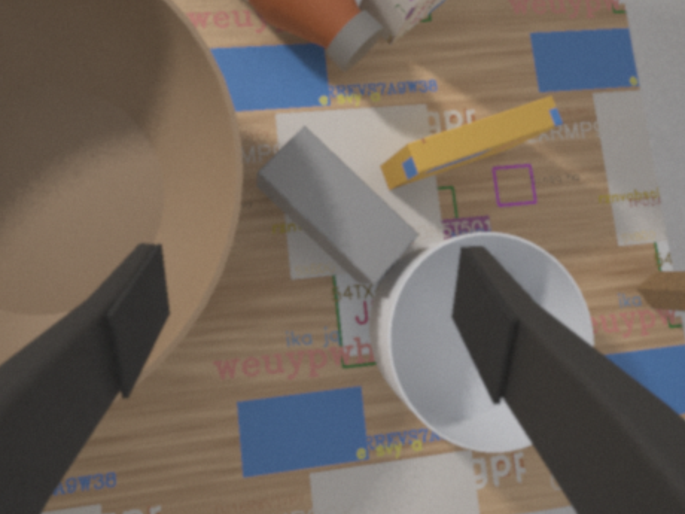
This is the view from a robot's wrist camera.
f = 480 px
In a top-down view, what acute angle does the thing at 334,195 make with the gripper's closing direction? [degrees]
43 deg

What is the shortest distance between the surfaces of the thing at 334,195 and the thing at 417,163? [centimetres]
1.8 cm

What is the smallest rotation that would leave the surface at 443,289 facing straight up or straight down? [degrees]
0 deg

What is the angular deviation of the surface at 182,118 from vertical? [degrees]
43 deg

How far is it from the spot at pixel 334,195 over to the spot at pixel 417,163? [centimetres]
4.2 cm

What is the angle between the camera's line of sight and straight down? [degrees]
11 deg

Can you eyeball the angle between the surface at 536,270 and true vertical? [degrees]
3 deg

